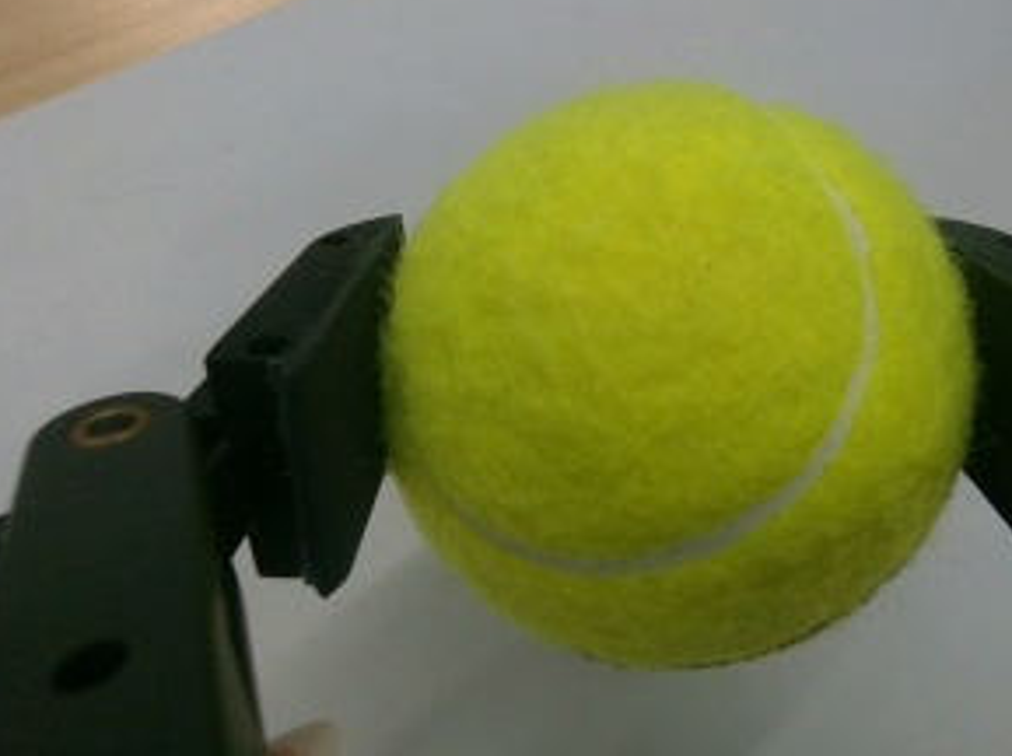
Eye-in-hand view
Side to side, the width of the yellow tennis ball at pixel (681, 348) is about 0.067 metres.
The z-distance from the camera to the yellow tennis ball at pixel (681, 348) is 0.072 metres.
